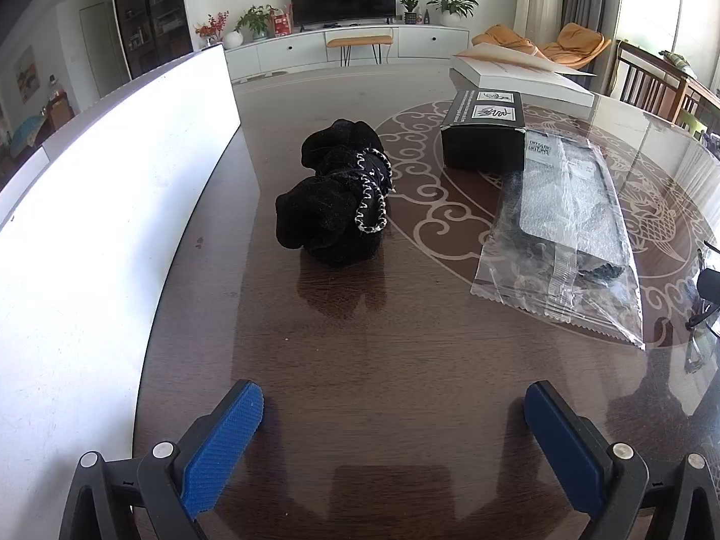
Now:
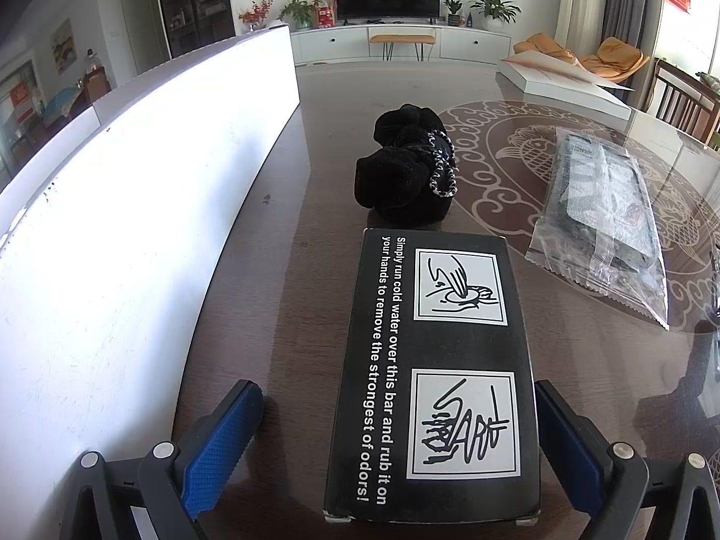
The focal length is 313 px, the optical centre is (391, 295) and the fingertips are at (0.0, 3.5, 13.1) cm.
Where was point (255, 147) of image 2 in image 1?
[186, 185]
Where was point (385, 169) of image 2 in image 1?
[301, 209]
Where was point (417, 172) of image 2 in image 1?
[339, 207]
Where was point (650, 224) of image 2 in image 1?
[619, 225]
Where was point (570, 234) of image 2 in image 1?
[526, 253]
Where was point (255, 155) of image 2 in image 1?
[187, 193]
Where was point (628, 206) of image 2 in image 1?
[592, 208]
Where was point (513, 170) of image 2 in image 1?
[462, 180]
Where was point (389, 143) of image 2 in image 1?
[317, 169]
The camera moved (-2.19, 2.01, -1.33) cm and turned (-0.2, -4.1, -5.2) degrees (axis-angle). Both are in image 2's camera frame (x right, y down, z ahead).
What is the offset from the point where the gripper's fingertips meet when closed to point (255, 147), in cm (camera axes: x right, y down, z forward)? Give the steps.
Match in image 1: (186, 185)
Lens distortion: too large to triangulate
Depth by eye ≈ 20.2 cm
Right of the camera ≈ -10.3 cm
Down from the camera ≈ -11.2 cm
From the fingertips = (right, down, depth) − fingertips = (-10.3, -11.2, 20.2) − (0.0, 3.5, 13.1) = (-10.3, -14.7, 7.1) cm
Between the fingers? no
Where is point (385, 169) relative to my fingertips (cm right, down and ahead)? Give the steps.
Match in image 1: (301, 209)
Lens distortion: small
With the camera's turn undone = (301, 209) rotated by (0.2, 4.1, 5.2) degrees = (333, 203)
Parallax in x = 333 − 385 = -52 px
Pixels from centre = 333 − 391 = -58 px
Depth = (focal length × move right − pixels from centre × move ahead) / parallax = (313 × (-2.19) − (-58) × (-1.33)) / (-52) = (-685.47 − 77.14) / (-52) = -762.61 / (-52) = 14.7 cm
Right of the camera ≈ -0.3 cm
Down from the camera ≈ -6.3 cm
From the fingertips = (right, down, depth) − fingertips = (-0.3, -6.3, 14.7) − (0.0, 3.5, 13.1) = (-0.3, -9.8, 1.6) cm
Between the fingers? no
